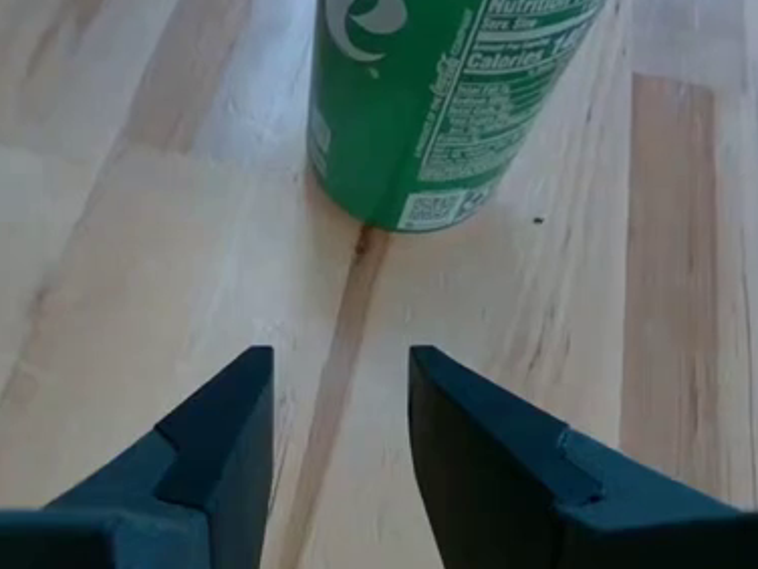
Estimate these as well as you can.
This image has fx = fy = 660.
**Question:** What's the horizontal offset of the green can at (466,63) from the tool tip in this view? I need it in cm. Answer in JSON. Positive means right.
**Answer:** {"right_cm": 2.7}

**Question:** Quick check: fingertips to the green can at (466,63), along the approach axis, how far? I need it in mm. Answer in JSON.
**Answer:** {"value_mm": 46}

